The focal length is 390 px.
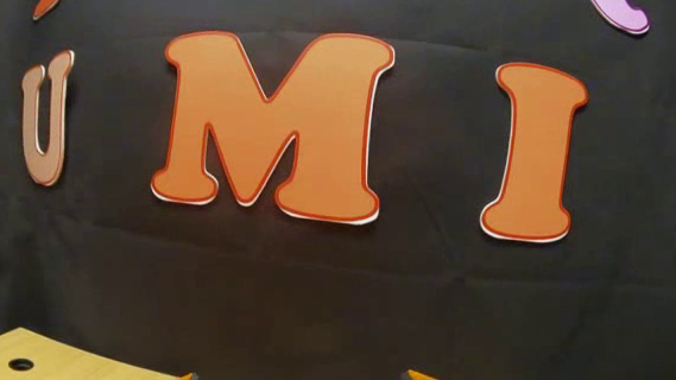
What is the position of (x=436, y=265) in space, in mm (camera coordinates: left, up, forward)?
(-148, -124, 542)

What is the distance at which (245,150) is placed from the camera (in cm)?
54.1

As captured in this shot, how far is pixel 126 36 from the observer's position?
55.3cm

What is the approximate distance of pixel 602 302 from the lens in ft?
1.718

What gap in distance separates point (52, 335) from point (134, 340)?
0.238 m

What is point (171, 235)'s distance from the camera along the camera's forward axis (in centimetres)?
56.7

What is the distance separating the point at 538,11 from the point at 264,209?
1.919 ft

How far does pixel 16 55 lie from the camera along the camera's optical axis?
0.564 m

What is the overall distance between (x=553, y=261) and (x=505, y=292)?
0.314 feet

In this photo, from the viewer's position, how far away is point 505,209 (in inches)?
20.59

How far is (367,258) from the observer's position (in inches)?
21.60

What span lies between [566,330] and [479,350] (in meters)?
0.167

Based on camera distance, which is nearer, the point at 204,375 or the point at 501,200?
the point at 501,200

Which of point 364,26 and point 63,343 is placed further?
point 63,343

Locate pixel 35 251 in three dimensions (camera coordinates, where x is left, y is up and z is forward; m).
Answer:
(0.622, -0.135, 0.598)

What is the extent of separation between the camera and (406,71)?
518 mm

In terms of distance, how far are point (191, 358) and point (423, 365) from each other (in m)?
0.408

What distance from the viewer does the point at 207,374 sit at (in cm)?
58.8

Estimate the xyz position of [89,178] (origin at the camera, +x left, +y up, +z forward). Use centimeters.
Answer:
(43.6, 3.0, 57.3)

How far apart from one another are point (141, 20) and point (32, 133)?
342mm
